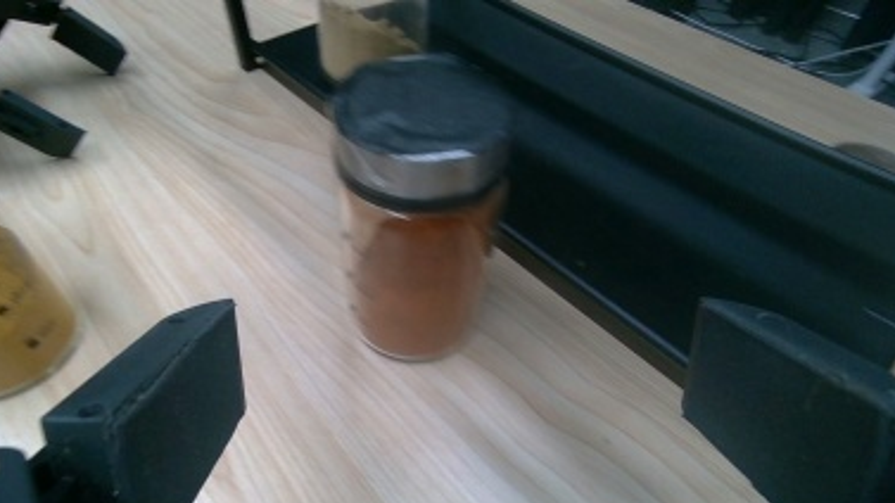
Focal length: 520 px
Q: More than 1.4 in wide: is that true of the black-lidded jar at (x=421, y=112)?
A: Yes
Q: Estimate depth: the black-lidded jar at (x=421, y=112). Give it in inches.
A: Maybe 5.6 in.
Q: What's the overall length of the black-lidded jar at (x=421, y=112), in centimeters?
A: Roughly 10.2 cm.
